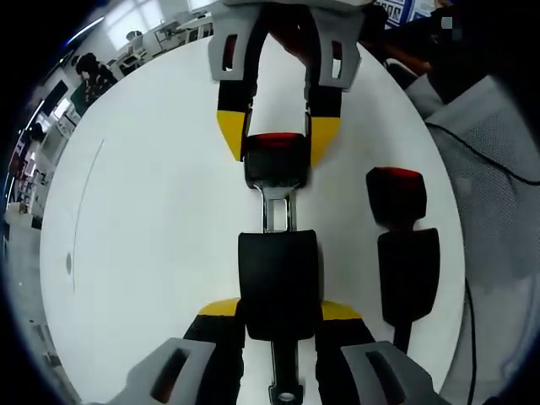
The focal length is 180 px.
Need the closer of the spot at <163, 310> and the spot at <179, 108> to the camera. The spot at <163, 310>.
How far off is the spot at <136, 251> from whoever took this picture? Give it in millimetres. 136 mm.
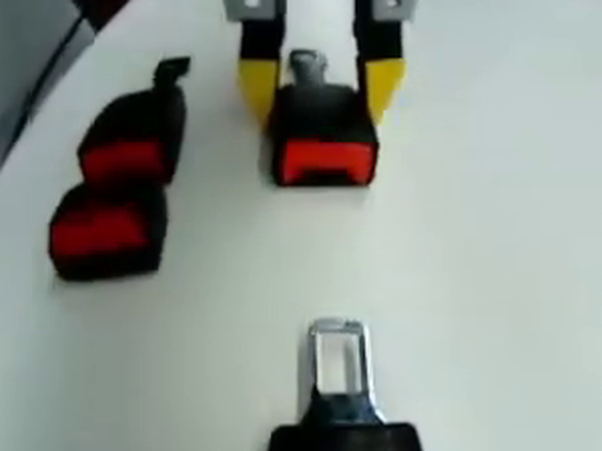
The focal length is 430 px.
Need the closer of the spot at <540, 237> and the spot at <281, 289> to the camera. The spot at <281, 289>.
How far off is the spot at <113, 147> from whoever took this picture? Give it in millimetres. 191 mm.
